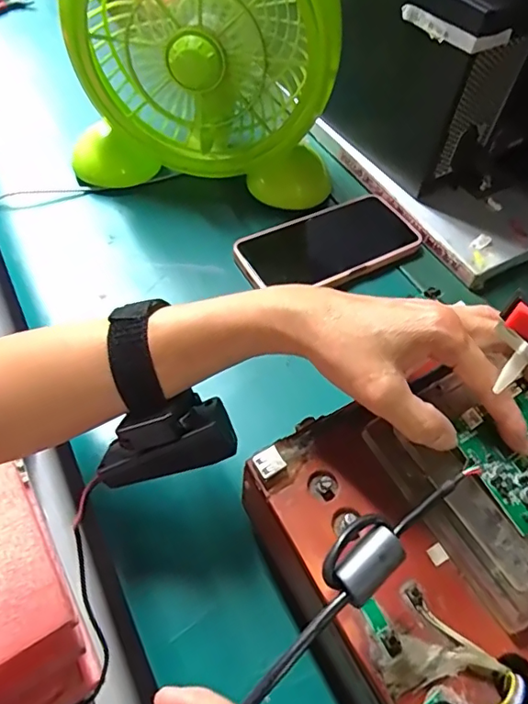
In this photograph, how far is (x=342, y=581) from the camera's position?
20.8 centimetres

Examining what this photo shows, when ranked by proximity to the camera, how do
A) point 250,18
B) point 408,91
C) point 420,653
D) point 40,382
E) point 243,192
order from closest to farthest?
point 420,653 → point 40,382 → point 250,18 → point 408,91 → point 243,192

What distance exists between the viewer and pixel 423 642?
9.34 inches

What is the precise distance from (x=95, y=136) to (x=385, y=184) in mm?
295

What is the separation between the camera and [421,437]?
9.53 inches

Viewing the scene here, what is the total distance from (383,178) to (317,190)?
0.239ft

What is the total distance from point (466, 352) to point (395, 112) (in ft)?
1.108

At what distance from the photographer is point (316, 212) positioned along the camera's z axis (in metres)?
0.492

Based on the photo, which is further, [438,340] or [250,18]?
[250,18]

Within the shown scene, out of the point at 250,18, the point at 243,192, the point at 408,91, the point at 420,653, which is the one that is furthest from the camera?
the point at 243,192

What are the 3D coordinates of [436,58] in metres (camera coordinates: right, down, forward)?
(0.158, -0.269, 0.438)

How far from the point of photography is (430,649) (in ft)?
0.771

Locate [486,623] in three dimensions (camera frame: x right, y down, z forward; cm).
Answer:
(10.1, 12.2, 24.3)

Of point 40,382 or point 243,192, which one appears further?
point 243,192

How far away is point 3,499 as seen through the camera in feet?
1.429

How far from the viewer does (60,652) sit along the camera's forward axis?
425 mm

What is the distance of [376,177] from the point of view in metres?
0.518

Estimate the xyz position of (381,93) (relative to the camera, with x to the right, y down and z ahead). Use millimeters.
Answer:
(112, -247, 462)

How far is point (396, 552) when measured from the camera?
21.4 centimetres

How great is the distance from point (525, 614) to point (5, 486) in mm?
385

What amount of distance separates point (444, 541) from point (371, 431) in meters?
0.064

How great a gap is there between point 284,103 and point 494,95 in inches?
8.11

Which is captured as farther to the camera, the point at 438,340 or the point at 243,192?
the point at 243,192
